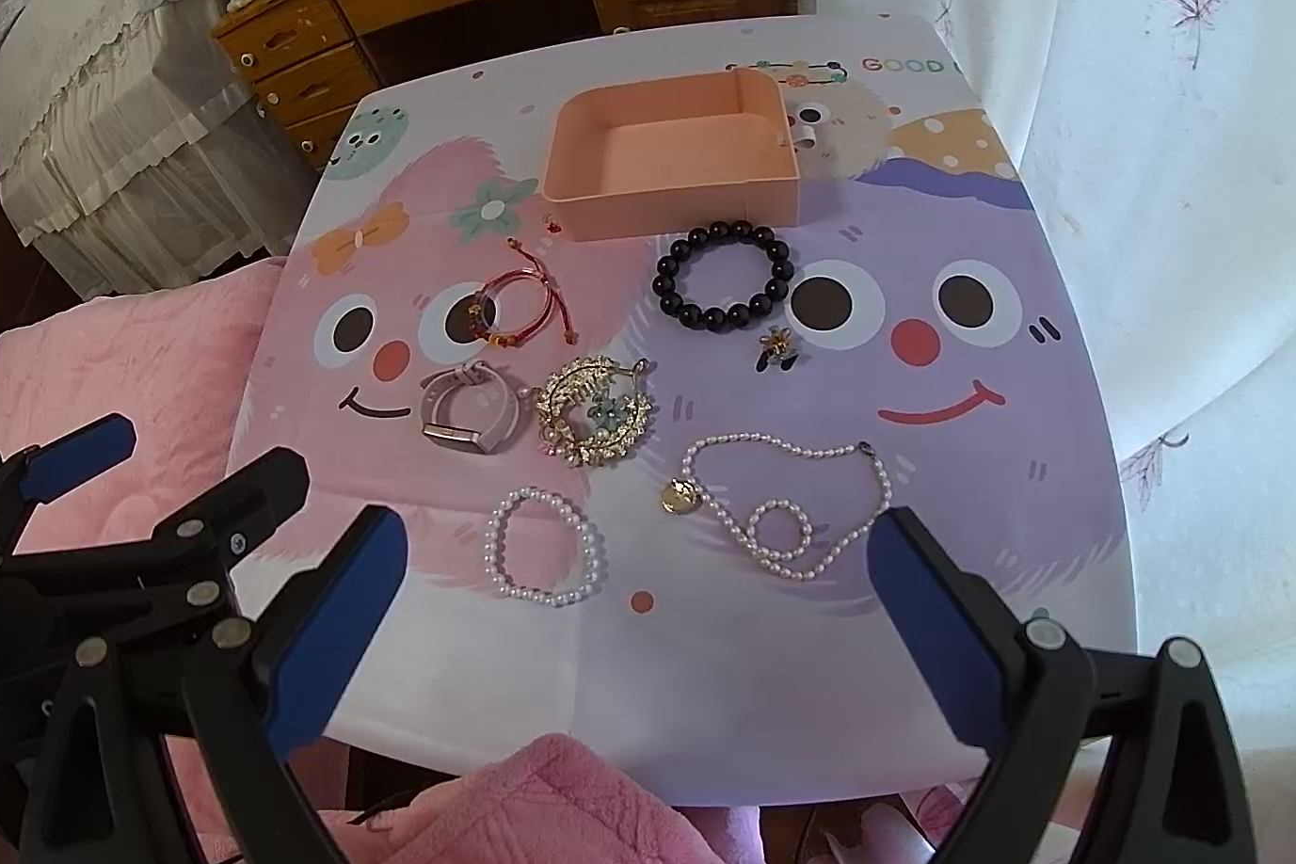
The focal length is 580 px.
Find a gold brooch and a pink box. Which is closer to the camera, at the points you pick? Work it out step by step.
Gold brooch: pixel (616, 422), depth ≈ 34.3 cm
Pink box: pixel (674, 154), depth ≈ 44.1 cm
Compare the depths: 34.3 < 44.1
Closer to the camera: gold brooch
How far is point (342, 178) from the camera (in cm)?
53.3
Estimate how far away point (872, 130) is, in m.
0.420
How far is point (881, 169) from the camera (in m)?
0.399
